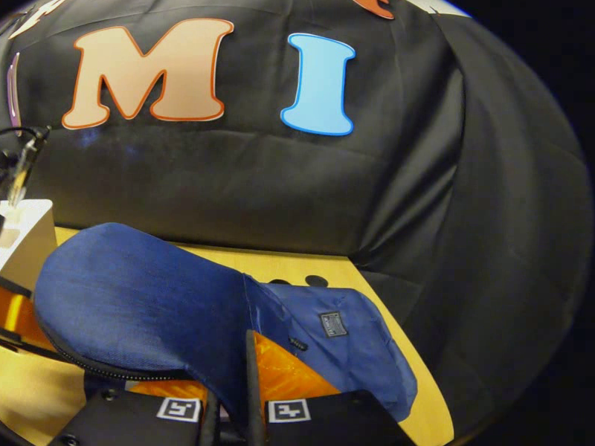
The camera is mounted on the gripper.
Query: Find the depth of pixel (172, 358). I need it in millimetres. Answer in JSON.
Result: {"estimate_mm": 74}
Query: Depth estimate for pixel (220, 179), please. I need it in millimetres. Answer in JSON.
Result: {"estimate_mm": 484}
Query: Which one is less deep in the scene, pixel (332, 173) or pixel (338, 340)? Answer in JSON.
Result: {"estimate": "pixel (338, 340)"}
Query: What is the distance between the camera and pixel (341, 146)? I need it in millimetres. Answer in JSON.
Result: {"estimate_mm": 524}
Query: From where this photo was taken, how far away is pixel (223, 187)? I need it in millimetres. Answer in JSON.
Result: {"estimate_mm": 494}
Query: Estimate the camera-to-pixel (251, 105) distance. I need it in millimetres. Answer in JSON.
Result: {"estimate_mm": 437}
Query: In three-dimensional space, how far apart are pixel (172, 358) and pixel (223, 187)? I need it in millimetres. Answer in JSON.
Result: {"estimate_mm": 460}
